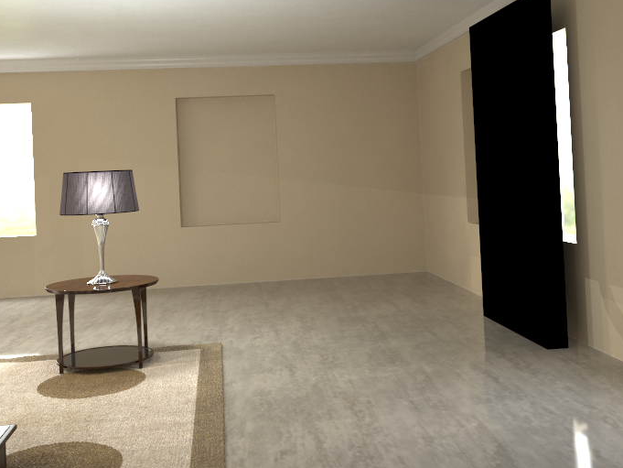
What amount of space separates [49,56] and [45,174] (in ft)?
3.91

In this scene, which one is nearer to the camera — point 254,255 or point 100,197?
point 100,197

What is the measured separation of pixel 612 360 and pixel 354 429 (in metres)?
1.79

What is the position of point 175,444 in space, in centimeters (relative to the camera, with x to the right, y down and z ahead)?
(-57, 88, 351)

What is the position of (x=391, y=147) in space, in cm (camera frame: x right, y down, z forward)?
(85, -91, 857)

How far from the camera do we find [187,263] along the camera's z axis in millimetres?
8406

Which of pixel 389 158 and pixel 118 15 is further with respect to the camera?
pixel 389 158

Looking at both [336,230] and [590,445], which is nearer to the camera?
[590,445]

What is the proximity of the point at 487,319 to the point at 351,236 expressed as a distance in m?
2.83

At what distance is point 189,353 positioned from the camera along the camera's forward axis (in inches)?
205

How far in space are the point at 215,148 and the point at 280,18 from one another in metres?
2.38

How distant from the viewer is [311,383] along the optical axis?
4426mm

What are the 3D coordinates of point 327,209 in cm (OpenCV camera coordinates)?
(17, -26, 853)

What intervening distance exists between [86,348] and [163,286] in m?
2.81

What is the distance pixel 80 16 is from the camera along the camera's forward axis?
5.98 m

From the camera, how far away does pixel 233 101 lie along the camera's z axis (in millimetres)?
8479

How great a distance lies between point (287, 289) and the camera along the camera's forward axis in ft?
25.8

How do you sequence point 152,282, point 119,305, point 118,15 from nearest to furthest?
point 152,282, point 118,15, point 119,305

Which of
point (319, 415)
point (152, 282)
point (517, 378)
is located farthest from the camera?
point (152, 282)

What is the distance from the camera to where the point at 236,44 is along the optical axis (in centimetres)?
761

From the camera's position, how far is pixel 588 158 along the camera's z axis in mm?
4762

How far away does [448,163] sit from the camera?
763 centimetres

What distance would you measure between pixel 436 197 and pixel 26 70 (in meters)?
4.32
